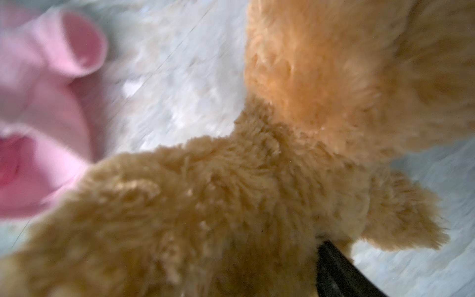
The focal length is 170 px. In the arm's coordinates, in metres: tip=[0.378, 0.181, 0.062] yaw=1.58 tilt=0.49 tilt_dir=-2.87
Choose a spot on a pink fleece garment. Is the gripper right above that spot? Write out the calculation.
Pink fleece garment: at (60, 153)
Spot straight below the gripper: (251, 206)
Offset right in the picture ~ -0.196 m
Offset up in the picture ~ 0.045 m
Picture right, in the arm's axes = (cos(yaw), sin(yaw)) = (cos(1.58), sin(1.58)) = (-0.009, 1.000)
Picture up, in the arm's axes = (-sin(yaw), cos(yaw)) = (-1.000, -0.009)
Move = offset right * picture right + offset up * picture up = -0.196 * (-0.009, 1.000) + 0.045 * (-1.000, -0.009) = (-0.043, -0.196) m
Target = tip + move = (0.378, 0.181) + (-0.043, -0.196) = (0.335, -0.015) m
Length of the move = sqrt((-0.043)**2 + (-0.196)**2) = 0.201 m
Lined up (within 0.02 m)? 0.201 >= 0.02, so no
